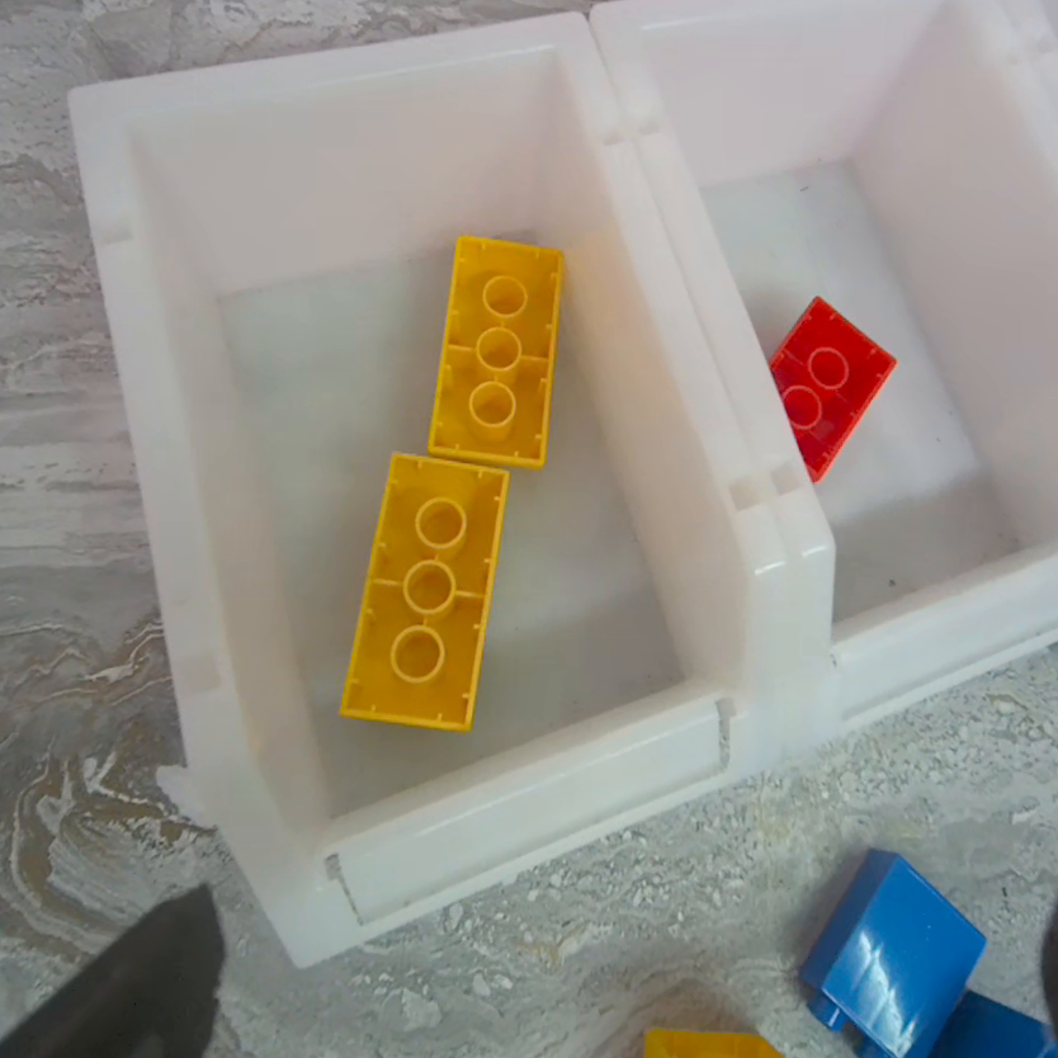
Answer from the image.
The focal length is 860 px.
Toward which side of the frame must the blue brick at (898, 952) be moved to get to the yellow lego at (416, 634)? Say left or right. left
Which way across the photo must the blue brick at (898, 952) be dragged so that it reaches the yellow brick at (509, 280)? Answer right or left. left
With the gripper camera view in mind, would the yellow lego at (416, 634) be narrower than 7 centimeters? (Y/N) Y
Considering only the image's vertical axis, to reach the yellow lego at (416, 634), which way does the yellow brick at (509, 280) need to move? down
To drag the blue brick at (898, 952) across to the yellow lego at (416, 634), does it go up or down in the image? up
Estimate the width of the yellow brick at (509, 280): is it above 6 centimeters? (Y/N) N
